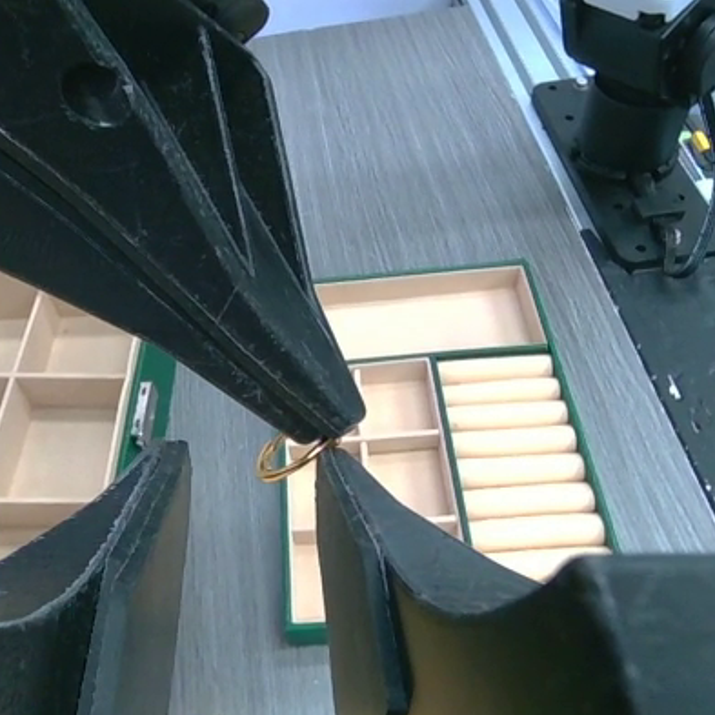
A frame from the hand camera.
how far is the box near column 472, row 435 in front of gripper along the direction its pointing About 130 millimeters.
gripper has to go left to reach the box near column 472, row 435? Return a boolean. false
